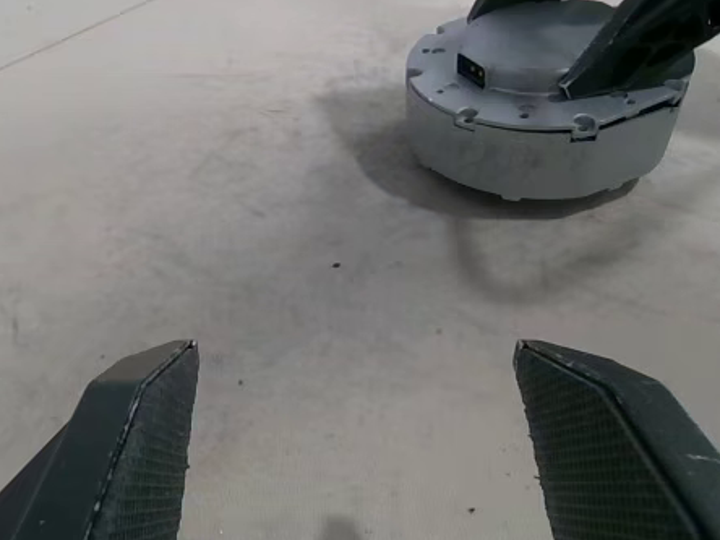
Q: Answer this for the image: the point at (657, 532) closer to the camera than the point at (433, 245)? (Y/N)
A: Y
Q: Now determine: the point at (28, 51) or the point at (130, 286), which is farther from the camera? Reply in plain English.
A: Of the two, the point at (28, 51) and the point at (130, 286), the farther is the point at (28, 51).
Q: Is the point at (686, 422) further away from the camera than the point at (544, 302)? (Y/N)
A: N
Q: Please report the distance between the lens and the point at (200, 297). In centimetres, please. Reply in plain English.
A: The distance between the camera and the point at (200, 297) comes out to 18.6cm.
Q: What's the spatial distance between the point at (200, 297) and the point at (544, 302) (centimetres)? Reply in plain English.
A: The straight-line distance between the point at (200, 297) and the point at (544, 302) is 9.9cm.
